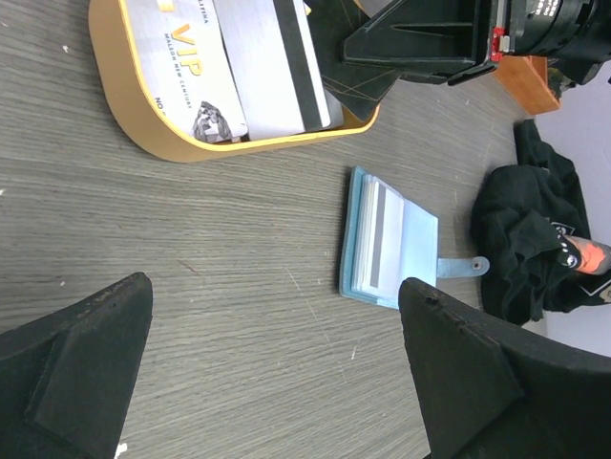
I want to know how far the surface at <13, 426> is from the camera. 6.8 cm
how far away is the surface at <360, 28> from the camera in this shot 25.1 cm
nearer the camera? the surface at <108, 134> or the surface at <545, 125> The surface at <108, 134>
